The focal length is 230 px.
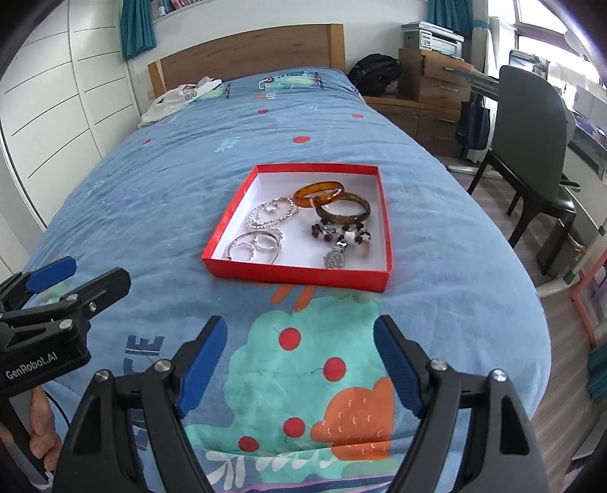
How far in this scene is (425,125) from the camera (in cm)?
132.4

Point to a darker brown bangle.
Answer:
[343, 212]

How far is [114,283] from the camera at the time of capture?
0.10 m

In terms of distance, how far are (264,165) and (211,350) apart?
0.34m

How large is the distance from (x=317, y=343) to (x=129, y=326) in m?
0.23

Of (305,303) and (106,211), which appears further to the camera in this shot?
(106,211)

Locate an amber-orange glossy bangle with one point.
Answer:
(319, 194)

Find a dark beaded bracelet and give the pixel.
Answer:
(342, 233)

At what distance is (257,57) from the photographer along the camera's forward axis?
1234 mm

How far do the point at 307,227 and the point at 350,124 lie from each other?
469 millimetres

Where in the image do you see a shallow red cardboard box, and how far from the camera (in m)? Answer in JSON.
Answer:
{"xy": [296, 274], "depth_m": 0.233}

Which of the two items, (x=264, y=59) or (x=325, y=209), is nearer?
(x=325, y=209)

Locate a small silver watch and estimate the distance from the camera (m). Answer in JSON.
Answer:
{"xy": [334, 259], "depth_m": 0.260}

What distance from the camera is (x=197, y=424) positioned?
16.4 cm

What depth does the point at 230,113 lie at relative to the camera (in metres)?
0.81

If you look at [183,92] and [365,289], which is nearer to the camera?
[365,289]

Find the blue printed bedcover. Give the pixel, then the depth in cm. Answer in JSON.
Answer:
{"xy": [159, 182], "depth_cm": 45.0}

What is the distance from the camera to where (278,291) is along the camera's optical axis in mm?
244

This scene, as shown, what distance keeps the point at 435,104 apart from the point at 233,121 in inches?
56.10

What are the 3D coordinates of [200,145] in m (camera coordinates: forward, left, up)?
(0.582, 0.290, 0.321)

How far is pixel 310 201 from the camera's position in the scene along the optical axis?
0.32m

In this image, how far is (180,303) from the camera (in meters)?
0.25

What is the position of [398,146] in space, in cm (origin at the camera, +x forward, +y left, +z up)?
(48.2, -23.7, 26.3)
